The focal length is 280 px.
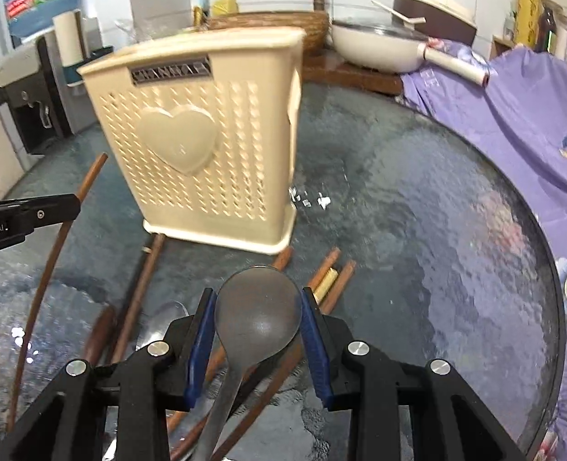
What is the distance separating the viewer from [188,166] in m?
0.174

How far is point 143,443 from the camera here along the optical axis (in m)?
0.041

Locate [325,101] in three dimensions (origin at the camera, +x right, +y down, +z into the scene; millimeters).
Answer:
(80, -230, 466)

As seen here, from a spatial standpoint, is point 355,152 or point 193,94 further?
point 355,152

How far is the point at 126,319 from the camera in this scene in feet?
0.560

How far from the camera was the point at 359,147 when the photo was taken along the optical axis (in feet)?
1.131

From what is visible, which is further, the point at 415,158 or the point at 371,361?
the point at 415,158

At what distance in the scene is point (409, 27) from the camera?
57.7 cm

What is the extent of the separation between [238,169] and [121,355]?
148 millimetres

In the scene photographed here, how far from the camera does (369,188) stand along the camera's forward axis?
286 mm

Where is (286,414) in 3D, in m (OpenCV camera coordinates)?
(0.004, 0.108, 0.140)

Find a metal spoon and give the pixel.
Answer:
(256,307)

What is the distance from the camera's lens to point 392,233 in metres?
0.240

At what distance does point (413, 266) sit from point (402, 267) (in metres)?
0.011

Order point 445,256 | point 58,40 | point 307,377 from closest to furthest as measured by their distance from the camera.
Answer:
point 307,377, point 445,256, point 58,40

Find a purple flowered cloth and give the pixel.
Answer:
(531,142)

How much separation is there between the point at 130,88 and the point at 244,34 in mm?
87

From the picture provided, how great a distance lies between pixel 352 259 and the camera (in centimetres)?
22.1

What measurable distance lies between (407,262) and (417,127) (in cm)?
29.4
